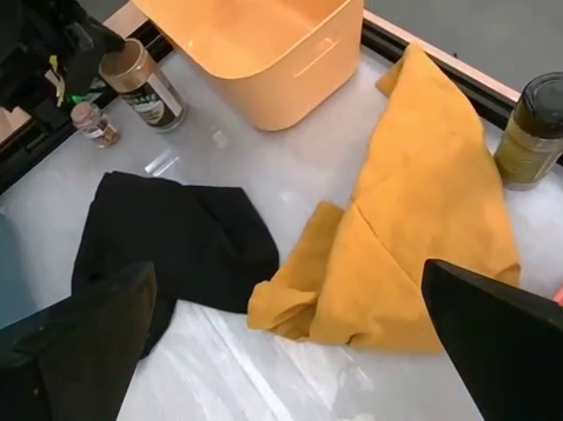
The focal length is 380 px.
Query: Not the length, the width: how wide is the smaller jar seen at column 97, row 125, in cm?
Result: Close to 4 cm.
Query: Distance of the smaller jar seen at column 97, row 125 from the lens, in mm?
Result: Around 504 mm.
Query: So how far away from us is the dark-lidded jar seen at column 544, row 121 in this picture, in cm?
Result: 26 cm, roughly.
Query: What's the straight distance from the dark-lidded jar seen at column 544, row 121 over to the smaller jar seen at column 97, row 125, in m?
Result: Estimated: 0.48 m.
